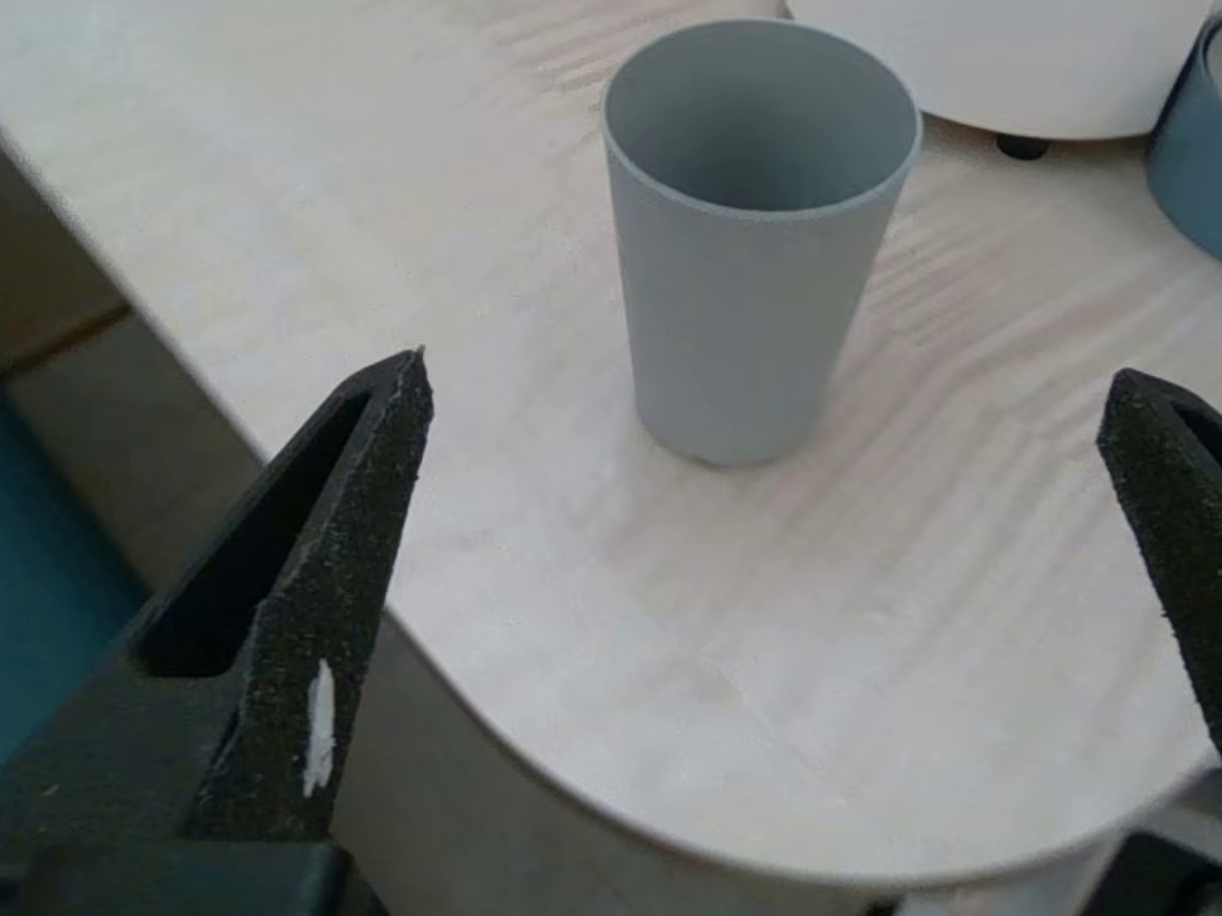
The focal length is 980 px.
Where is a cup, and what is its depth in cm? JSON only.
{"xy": [760, 117], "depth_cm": 28.4}
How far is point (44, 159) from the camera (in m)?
0.429
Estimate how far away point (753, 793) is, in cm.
26.6
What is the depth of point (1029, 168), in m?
0.428
